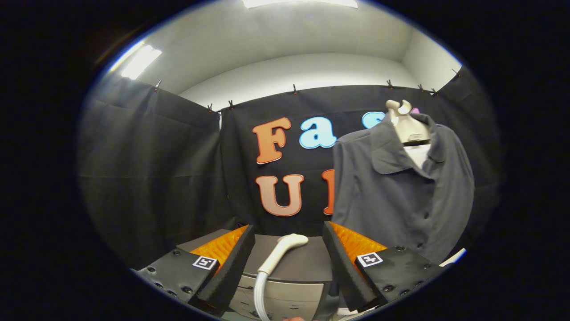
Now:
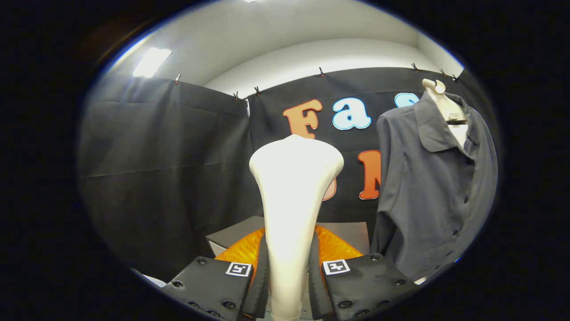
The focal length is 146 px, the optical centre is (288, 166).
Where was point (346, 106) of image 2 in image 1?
[314, 125]
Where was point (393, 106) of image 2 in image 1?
[359, 126]
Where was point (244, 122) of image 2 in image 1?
[215, 136]
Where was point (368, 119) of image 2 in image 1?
[334, 139]
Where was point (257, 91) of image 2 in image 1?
[231, 104]
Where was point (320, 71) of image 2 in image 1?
[294, 88]
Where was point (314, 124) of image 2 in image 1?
[281, 142]
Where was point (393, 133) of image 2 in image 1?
[345, 158]
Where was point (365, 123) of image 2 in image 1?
[330, 143]
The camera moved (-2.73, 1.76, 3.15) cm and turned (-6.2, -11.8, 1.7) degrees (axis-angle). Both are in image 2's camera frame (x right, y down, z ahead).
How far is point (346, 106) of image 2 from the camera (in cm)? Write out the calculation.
In image 1: (314, 125)
Lens distortion: too large to triangulate
Estimated depth ≈ 80.6 cm
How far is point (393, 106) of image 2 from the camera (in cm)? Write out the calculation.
In image 1: (359, 126)
Lens distortion: too large to triangulate
Estimated depth ≈ 65.7 cm
